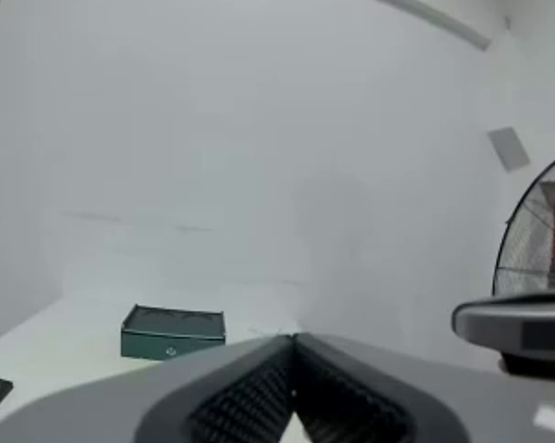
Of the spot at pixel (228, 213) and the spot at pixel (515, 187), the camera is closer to the spot at pixel (228, 213).
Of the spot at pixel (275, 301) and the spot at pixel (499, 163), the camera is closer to the spot at pixel (275, 301).
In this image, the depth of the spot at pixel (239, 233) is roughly 0.864m.
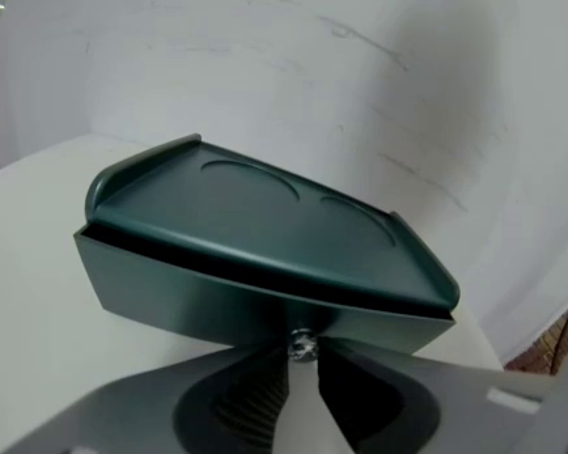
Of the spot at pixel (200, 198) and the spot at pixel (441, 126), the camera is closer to the spot at pixel (200, 198).
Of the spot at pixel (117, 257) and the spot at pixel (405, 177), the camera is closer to the spot at pixel (117, 257).
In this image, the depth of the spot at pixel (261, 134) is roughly 0.309m.
